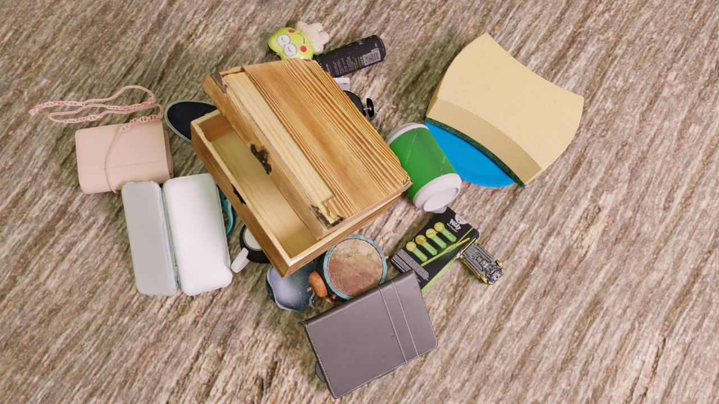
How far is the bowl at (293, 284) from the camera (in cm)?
90.6
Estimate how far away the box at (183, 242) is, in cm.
89.7
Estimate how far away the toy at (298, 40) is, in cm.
99.5
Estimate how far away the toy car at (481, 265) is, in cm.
94.4
